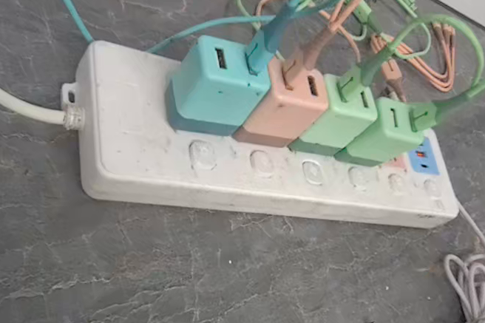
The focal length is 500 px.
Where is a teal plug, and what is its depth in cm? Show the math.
Position in the image: (216, 88)
Edges: (187, 130), (244, 48)
Size in the image = √((244 - 187)² + (130 - 48)²) = 100 px
Real size ≈ 5.1 cm
Distance from the camera = focal length × real size / size in the image = 500 × 5.1 / 100 = 25.5 cm
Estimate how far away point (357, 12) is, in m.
0.477
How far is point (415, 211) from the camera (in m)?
0.375
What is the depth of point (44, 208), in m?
0.252
